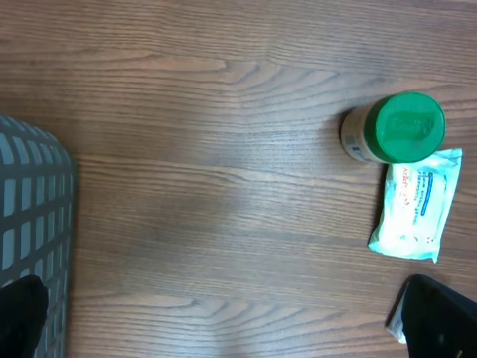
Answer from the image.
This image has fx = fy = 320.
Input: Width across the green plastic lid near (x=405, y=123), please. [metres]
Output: I'd estimate 0.069 metres.
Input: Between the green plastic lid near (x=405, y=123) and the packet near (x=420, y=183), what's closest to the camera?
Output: The green plastic lid is nearer the lens.
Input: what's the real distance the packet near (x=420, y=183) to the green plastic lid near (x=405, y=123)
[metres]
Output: 0.098 metres
